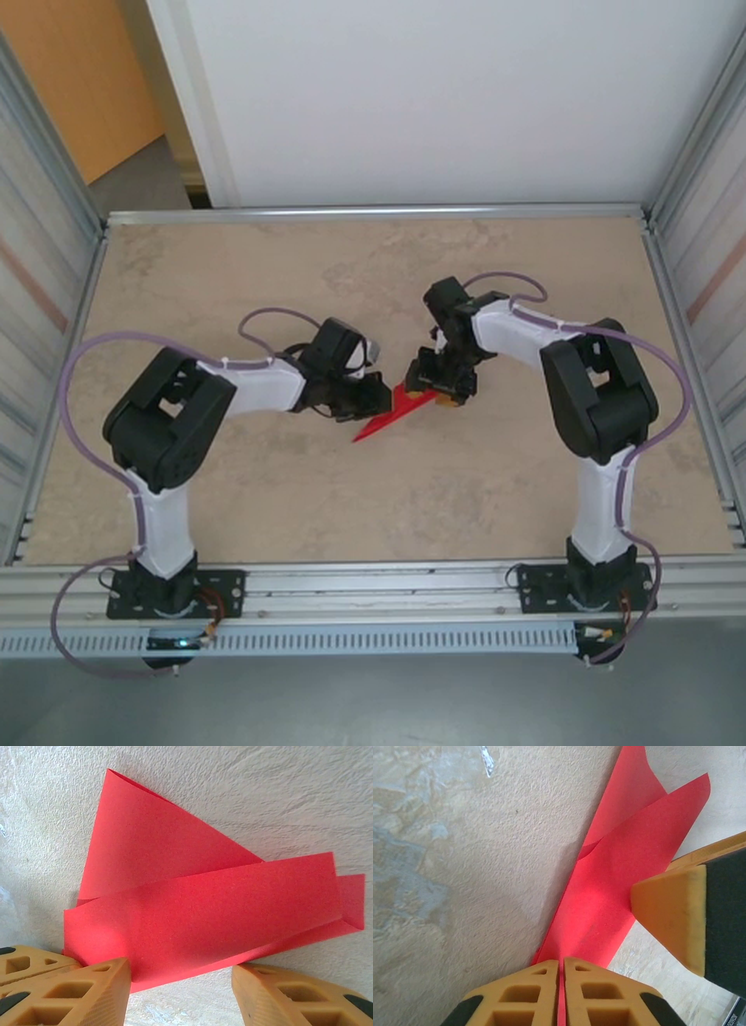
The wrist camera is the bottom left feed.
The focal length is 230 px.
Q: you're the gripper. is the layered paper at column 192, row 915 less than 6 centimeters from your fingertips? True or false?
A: true
